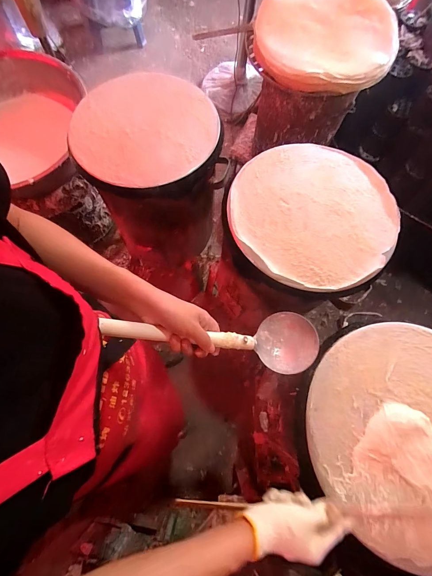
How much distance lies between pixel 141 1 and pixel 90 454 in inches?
97.01

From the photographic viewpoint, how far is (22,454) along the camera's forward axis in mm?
207

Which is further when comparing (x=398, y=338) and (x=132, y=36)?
(x=132, y=36)

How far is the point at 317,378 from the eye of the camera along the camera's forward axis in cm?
52.0

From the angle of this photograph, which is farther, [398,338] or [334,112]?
[334,112]

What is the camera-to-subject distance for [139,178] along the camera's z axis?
64.0 cm

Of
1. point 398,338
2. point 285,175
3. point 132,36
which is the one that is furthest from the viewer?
point 132,36

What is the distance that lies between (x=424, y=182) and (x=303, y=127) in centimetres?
53.4

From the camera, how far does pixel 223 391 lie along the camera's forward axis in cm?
133.8

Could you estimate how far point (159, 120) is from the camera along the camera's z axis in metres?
0.684

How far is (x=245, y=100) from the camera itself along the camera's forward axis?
169.0 centimetres

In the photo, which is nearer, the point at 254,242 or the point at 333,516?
the point at 333,516

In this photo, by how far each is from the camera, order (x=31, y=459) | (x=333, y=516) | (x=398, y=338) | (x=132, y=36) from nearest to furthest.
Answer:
(x=31, y=459), (x=333, y=516), (x=398, y=338), (x=132, y=36)

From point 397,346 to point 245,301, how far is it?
41.5cm

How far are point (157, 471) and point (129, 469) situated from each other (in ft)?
2.543

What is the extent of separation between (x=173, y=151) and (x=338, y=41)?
1.921ft

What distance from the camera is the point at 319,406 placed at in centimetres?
50.5

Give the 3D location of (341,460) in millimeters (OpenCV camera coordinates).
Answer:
(203, 279, 477)

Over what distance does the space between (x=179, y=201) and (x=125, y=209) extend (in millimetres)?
179

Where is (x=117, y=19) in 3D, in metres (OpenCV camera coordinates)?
(-0.607, -1.649, 1.656)

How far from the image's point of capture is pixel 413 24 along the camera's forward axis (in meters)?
1.021

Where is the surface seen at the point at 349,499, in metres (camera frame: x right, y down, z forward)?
(0.207, 0.328, 0.458)

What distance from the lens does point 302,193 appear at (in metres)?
0.645
